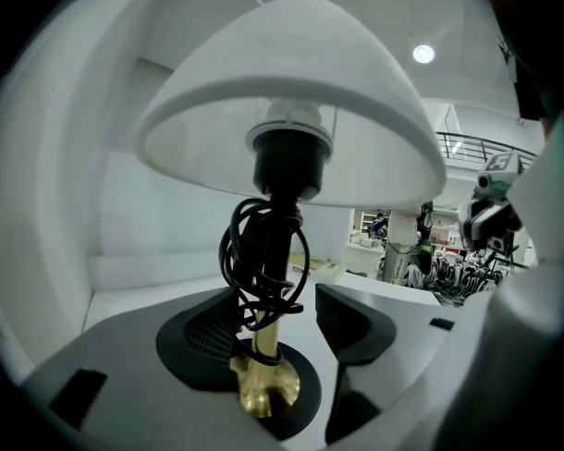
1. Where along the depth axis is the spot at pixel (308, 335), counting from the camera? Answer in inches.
Approx. 8.1 inches.
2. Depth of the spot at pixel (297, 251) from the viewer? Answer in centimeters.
Approx. 64.6 centimeters.
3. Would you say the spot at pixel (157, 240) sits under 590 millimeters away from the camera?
Yes.
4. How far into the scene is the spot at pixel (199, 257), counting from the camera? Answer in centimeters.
Approx. 30.9 centimeters.
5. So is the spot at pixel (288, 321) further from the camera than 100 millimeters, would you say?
Yes.
